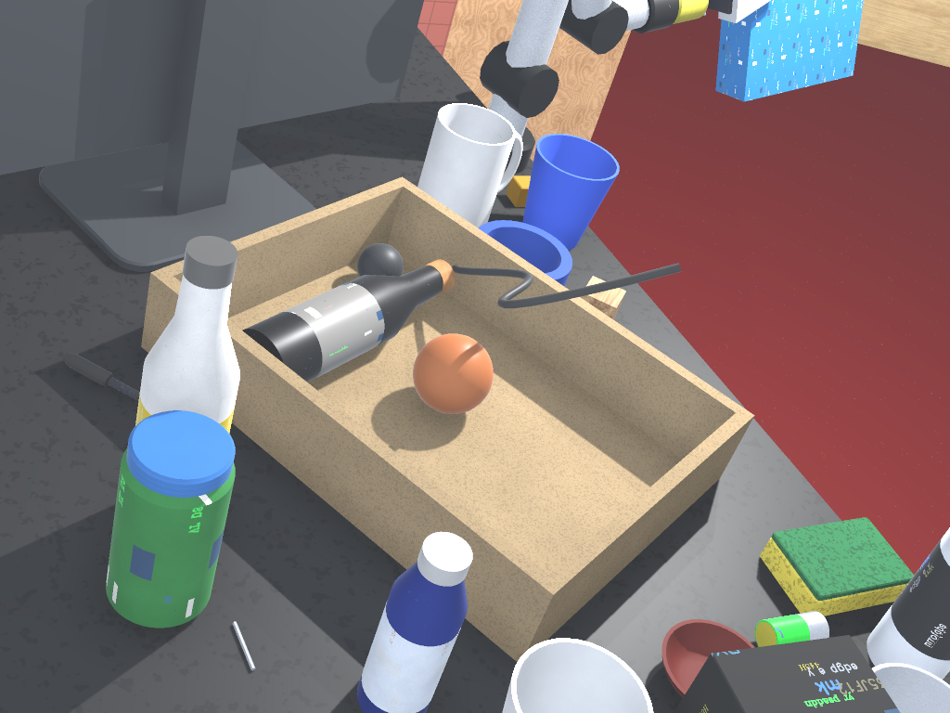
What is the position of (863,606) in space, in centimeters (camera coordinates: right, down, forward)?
(31.0, 19.9, 95.3)

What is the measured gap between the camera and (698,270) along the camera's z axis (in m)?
2.725

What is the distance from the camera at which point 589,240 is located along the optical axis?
128.9 cm

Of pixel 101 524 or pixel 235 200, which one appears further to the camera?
pixel 235 200

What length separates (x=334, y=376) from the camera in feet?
3.275

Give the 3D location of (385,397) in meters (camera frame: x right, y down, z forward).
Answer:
(-0.074, 0.034, 0.995)

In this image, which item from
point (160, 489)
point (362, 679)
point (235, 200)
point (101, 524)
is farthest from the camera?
point (235, 200)

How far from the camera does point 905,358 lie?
2.670 meters

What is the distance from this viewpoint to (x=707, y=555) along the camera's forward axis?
956mm

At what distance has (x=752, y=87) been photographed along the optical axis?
1570mm

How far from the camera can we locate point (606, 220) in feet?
9.152

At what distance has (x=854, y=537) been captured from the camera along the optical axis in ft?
3.203

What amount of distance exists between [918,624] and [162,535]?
1.778 ft

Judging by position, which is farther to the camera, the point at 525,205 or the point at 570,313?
the point at 525,205

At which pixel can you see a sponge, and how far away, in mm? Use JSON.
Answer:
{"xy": [836, 566], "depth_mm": 942}

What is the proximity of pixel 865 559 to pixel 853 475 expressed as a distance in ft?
4.550

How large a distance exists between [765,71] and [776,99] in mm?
2194

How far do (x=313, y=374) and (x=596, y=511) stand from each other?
25.2 centimetres

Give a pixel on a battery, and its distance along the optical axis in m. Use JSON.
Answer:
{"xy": [791, 628], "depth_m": 0.882}
